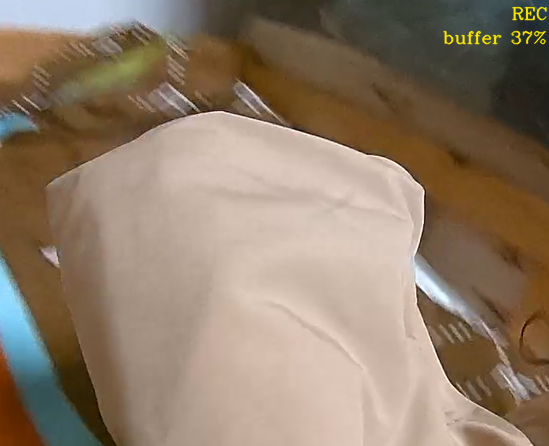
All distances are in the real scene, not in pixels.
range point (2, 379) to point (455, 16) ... 0.508 meters
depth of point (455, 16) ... 0.518 meters
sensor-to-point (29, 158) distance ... 0.503 meters
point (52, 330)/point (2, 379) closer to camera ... point (2, 379)
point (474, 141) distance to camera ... 0.587 meters
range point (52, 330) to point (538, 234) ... 0.463 meters
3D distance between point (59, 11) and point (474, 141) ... 0.504 meters
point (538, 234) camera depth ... 0.534 meters
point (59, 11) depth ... 0.624 meters
